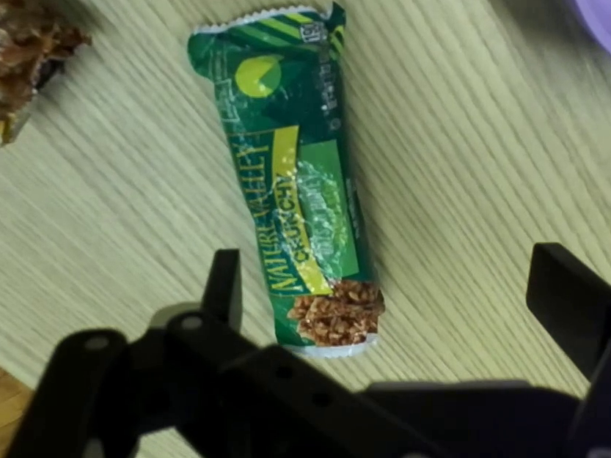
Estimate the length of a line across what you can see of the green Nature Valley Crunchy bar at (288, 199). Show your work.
Physical size ≈ 13.0 cm
Endpoints: (263, 12), (309, 353)
Size in the image = √((309 - 263)² + (353 - 12)²) = 344 px
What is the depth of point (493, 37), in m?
0.183
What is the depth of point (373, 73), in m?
0.188
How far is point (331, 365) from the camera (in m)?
0.248
